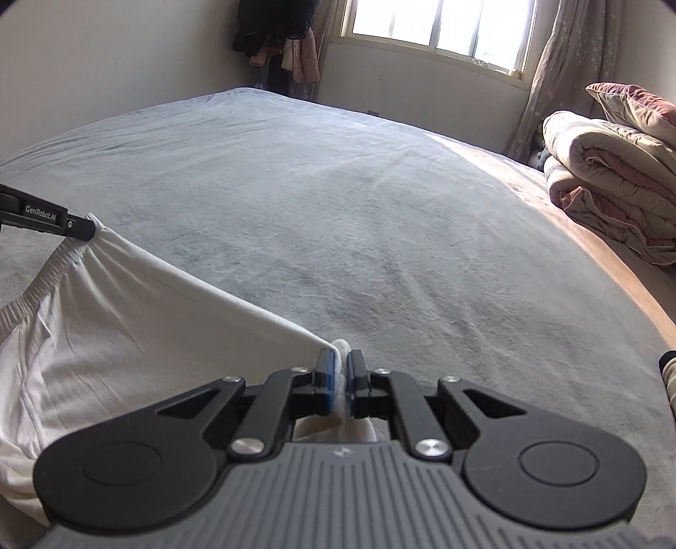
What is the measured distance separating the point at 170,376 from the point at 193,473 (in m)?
0.133

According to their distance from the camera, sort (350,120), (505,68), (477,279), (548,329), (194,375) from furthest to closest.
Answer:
(505,68)
(350,120)
(477,279)
(548,329)
(194,375)

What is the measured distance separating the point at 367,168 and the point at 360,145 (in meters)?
0.195

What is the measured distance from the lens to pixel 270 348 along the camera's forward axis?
0.556 ft

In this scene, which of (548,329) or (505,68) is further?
(505,68)

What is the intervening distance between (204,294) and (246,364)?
0.051 metres

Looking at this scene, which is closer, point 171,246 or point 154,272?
point 154,272

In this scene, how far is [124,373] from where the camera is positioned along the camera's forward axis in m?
0.155

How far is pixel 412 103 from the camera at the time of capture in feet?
6.604

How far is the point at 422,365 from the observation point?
0.726 feet

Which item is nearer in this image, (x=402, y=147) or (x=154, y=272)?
(x=154, y=272)

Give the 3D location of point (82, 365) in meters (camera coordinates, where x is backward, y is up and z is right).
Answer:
(-0.160, -0.059, -0.181)

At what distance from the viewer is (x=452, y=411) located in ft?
0.248

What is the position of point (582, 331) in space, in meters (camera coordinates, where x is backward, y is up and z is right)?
(-0.279, -0.058, 0.279)

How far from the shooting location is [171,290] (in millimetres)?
184

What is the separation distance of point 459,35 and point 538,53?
0.619m

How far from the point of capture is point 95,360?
0.547 ft

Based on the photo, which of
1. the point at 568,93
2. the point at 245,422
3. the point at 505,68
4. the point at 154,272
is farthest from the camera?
the point at 505,68

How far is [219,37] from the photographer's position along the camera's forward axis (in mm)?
1612

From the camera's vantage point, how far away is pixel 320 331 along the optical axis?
0.762 ft

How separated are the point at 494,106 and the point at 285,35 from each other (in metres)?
1.546

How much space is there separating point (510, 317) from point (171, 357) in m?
0.295

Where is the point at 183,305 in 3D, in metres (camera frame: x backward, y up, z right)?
(-0.180, -0.015, -0.098)
